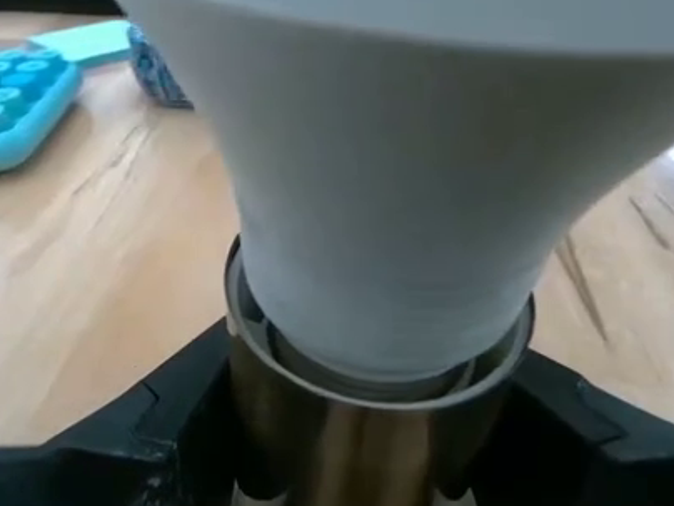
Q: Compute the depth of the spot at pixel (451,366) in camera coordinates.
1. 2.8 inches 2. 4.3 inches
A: 1
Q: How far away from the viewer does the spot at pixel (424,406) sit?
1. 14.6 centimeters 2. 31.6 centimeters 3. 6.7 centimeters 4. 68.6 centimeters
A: 3
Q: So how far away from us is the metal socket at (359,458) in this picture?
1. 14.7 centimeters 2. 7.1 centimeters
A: 2
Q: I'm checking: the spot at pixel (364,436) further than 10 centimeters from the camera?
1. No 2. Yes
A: 1
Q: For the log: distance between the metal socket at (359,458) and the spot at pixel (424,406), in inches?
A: 0.5 inches
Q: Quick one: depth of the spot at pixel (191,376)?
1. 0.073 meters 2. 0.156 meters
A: 1
